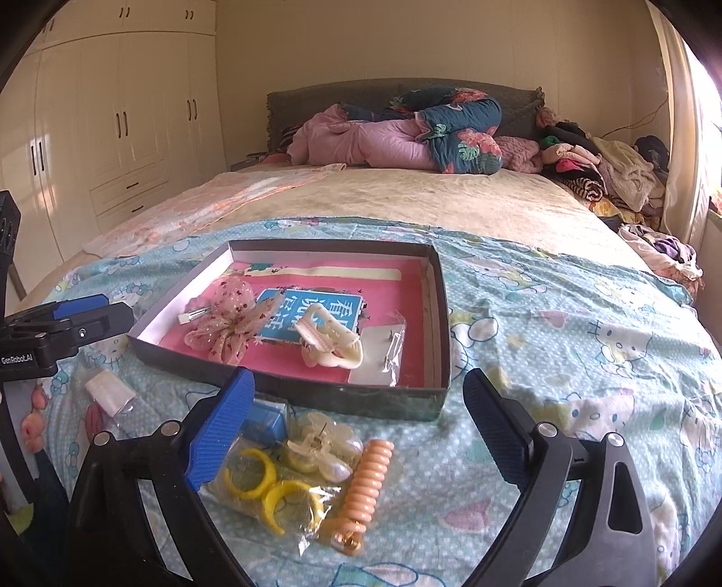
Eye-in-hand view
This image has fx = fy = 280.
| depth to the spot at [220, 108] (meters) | 2.15 |
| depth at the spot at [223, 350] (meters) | 0.22 |
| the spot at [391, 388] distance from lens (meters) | 0.17 |
